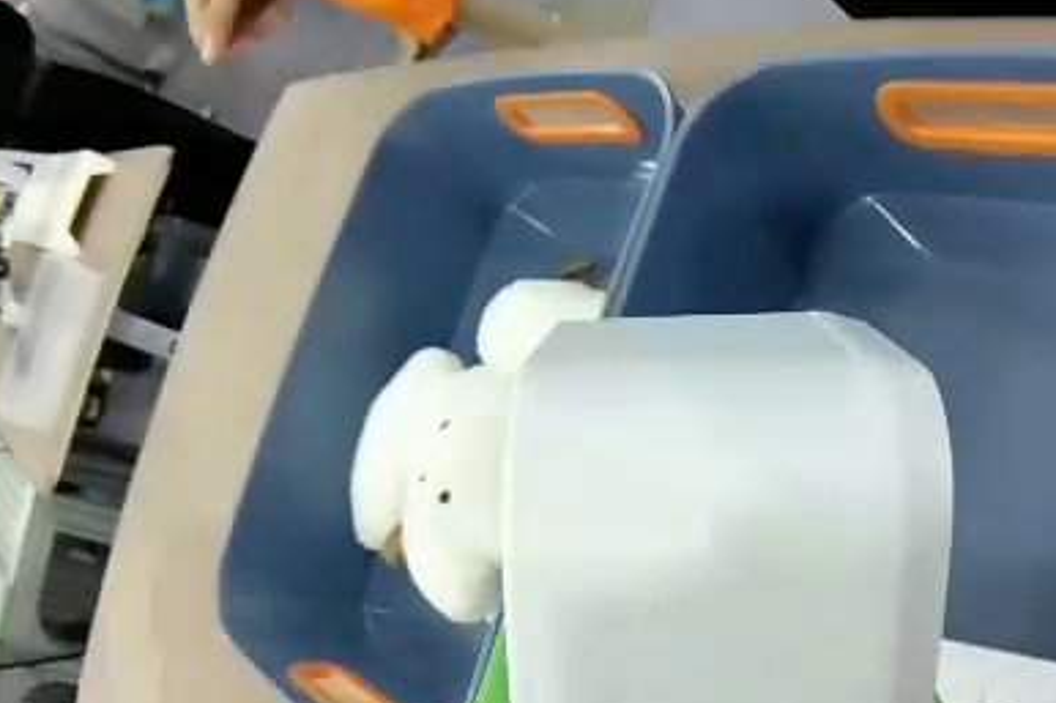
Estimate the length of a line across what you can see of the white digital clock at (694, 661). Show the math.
Real size ≈ 4.3 cm
Edge pixels: (507, 661), (936, 661)
Size in pixels = 936 - 507 = 429 px
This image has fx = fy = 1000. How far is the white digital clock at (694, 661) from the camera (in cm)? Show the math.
Distance from the camera = focal length × real size / size in pixels = 1000 × 4.3 / 429 = 10.0 cm
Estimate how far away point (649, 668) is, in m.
0.09
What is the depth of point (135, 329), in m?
1.66
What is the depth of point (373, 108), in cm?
68.8
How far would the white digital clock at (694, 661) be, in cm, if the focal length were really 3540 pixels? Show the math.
Distance from the camera = focal length × real size / size in pixels = 3540 × 4.3 / 429 = 35.5 cm
